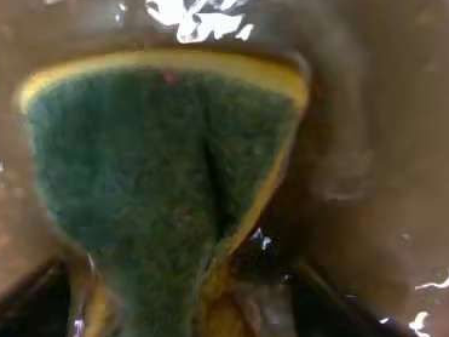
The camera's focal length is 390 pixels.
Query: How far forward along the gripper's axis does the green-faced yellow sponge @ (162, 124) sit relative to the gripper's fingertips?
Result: 9 millimeters
